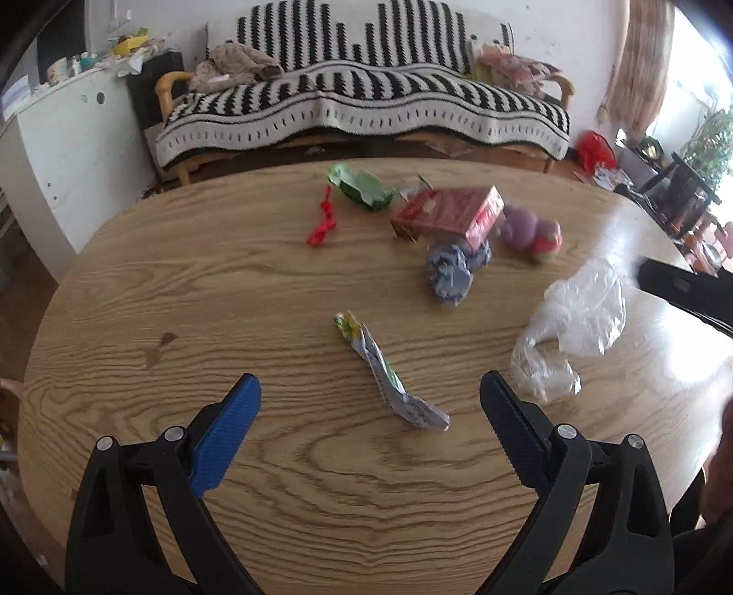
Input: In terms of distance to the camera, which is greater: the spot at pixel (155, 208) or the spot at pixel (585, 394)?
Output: The spot at pixel (155, 208).
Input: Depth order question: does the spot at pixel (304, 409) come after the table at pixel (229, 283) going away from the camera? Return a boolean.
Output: False
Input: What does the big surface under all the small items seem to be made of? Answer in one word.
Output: wood
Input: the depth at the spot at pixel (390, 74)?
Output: 79.8 cm.
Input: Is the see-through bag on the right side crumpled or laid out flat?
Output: crumpled
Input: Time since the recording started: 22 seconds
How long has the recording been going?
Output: 22 seconds
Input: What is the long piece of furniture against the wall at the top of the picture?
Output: a sofa with a striped cover
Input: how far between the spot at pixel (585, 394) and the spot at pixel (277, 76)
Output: 121.9 cm.
